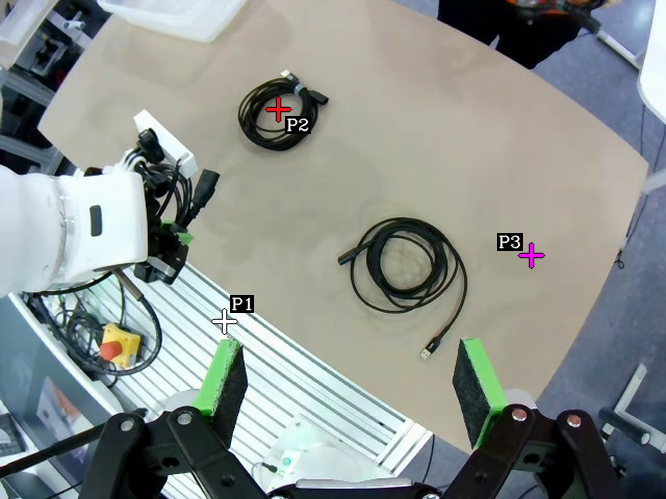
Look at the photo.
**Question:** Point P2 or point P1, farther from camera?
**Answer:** Farther: point P1

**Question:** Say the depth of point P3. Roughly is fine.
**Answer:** Point P3 sits about 52 cm away.

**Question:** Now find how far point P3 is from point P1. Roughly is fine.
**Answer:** approx 58 cm

